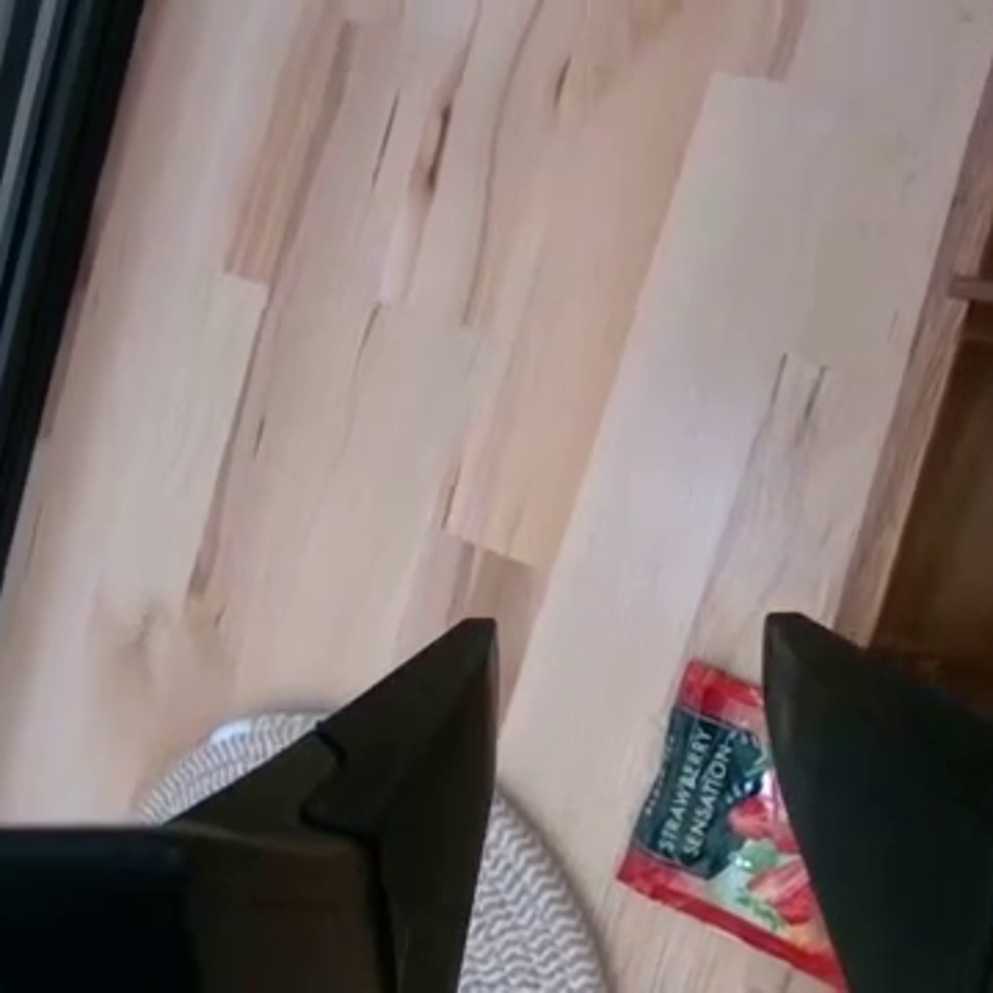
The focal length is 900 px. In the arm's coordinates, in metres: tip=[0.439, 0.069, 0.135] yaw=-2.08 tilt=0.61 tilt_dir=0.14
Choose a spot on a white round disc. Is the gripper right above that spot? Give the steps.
White round disc: pixel (525, 897)
Going straight down, the gripper lands at: (797, 636)
Error right in the picture ≈ -0.079 m
Error up in the picture ≈ -0.075 m
Picture right, in the arm's axes = (cos(yaw), sin(yaw)) = (cos(-2.08), sin(-2.08)) = (-0.487, -0.873)
Picture up, in the arm's axes = (-sin(yaw), cos(yaw)) = (0.873, -0.487)
Move = error right * picture right + error up * picture up = -0.079 * (-0.487, -0.873) + (-0.075) * (0.873, -0.487) = (-0.027, 0.105) m
New position = tip + move = (0.439, 0.069) + (-0.027, 0.105) = (0.412, 0.174) m
Distance to move = sqrt((-0.027)^2 + 0.105^2) = 0.108 m
Lined up (within 0.02 m)? 0.108 >= 0.02, so no
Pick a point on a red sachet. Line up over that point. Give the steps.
Red sachet: pixel (729, 826)
Going straight down, the gripper lands at: (797, 636)
Error right in the picture ≈ -0.019 m
Error up in the picture ≈ -0.050 m
Picture right, in the arm's axes = (cos(yaw), sin(yaw)) = (cos(-2.08), sin(-2.08)) = (-0.487, -0.873)
Picture up, in the arm's axes = (-sin(yaw), cos(yaw)) = (0.873, -0.487)
Move = error right * picture right + error up * picture up = -0.019 * (-0.487, -0.873) + (-0.050) * (0.873, -0.487) = (-0.034, 0.041) m
New position = tip + move = (0.439, 0.069) + (-0.034, 0.041) = (0.405, 0.110) m
Distance to move = sqrt((-0.034)^2 + 0.041^2) = 0.053 m
Already lined up (within 0.02 m)? 0.053 >= 0.02, so no
